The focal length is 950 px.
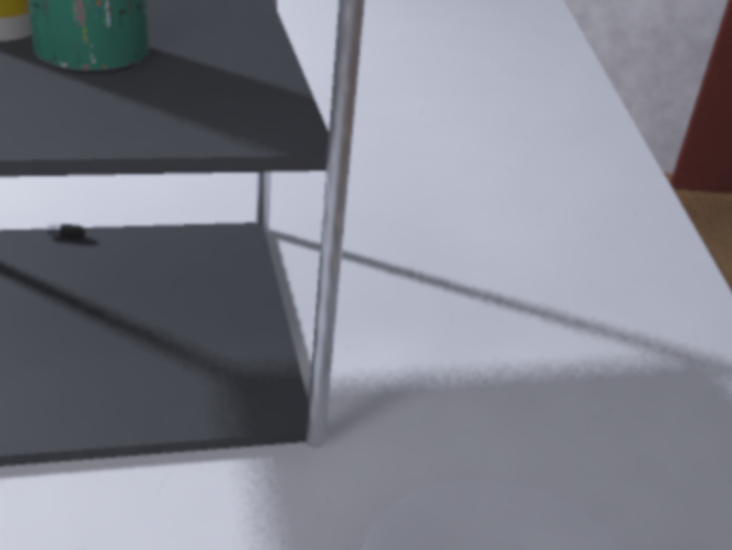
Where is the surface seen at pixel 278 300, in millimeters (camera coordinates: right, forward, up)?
(-74, 804, -22)

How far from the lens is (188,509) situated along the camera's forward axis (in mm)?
611

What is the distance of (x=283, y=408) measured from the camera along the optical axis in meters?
0.689

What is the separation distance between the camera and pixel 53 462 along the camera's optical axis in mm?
635

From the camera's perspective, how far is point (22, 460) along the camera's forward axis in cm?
62.9

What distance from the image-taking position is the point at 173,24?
0.711 m

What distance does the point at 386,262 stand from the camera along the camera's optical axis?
889mm

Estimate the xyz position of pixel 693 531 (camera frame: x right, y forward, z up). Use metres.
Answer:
(0.222, 0.637, -0.174)

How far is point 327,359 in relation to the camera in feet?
2.062

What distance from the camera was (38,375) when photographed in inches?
27.31

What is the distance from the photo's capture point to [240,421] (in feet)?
2.208
